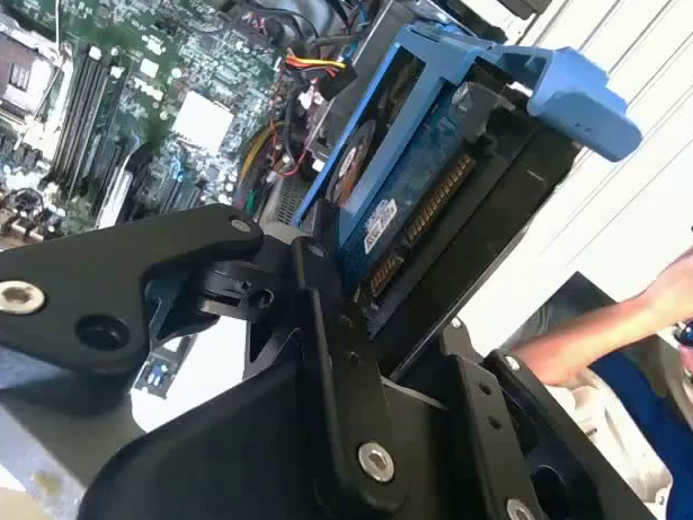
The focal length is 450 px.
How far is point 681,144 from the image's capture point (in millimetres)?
454

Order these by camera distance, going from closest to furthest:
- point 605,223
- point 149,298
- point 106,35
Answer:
point 149,298, point 106,35, point 605,223

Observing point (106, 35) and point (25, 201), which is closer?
point (106, 35)

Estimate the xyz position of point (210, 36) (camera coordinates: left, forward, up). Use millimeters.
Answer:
(118, 383, 193)

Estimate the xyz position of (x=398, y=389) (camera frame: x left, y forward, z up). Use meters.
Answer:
(-0.011, 0.092, -0.027)

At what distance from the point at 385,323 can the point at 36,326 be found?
0.075 m

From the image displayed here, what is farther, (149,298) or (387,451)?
(149,298)

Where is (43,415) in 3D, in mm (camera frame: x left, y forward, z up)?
(42, 61, -22)

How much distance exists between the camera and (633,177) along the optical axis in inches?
18.65

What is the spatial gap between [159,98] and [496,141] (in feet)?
1.289

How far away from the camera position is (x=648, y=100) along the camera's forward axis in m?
0.430

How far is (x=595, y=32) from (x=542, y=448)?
428 millimetres

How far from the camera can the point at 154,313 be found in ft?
0.305

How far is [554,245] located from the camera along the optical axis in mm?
518

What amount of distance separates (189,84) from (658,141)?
467 mm

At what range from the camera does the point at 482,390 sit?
0.095 meters

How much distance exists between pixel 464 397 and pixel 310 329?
0.034 meters

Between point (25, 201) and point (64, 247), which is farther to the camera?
point (25, 201)

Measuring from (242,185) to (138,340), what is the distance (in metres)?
0.329

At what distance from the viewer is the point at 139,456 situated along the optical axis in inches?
2.25

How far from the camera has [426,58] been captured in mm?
135

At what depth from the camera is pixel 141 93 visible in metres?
0.408

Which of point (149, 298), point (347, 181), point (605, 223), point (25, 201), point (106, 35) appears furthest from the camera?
point (605, 223)
